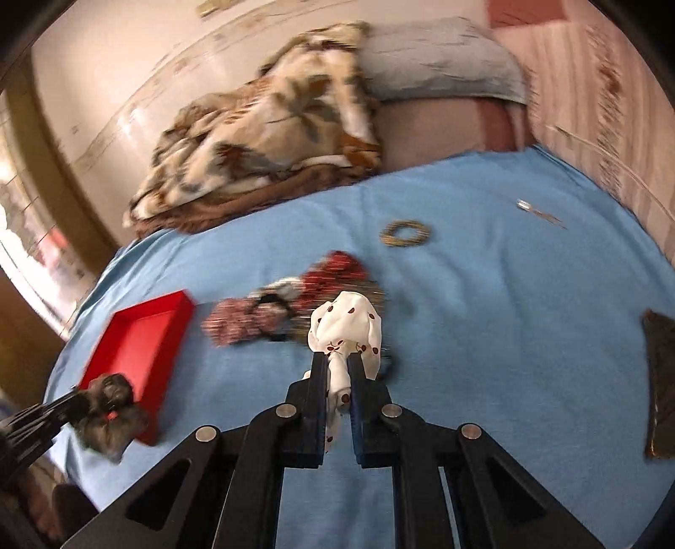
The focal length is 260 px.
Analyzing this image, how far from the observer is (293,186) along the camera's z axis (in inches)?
20.78

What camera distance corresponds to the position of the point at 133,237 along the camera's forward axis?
1075 millimetres

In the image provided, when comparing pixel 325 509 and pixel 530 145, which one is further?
pixel 530 145

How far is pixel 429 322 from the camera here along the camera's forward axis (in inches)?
9.16

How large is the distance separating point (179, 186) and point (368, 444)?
0.674 meters

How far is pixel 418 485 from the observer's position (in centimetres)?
4.3

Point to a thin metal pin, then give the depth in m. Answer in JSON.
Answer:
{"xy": [540, 213], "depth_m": 0.273}

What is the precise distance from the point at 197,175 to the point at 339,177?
0.328 meters

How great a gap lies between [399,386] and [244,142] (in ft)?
1.687

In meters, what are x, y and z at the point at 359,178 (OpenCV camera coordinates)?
(0.055, -0.238, 0.508)

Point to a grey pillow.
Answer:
[438, 58]

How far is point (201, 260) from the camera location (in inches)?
18.85

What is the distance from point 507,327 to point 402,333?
0.101m

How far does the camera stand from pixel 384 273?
0.974 ft

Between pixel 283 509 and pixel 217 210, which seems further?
pixel 217 210

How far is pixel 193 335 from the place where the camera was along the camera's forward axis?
0.327 meters

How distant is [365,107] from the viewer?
1.281 ft

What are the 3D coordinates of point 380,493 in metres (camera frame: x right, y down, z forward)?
(0.034, 0.143, 0.142)

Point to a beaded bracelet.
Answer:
[405,233]

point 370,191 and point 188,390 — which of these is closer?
point 188,390
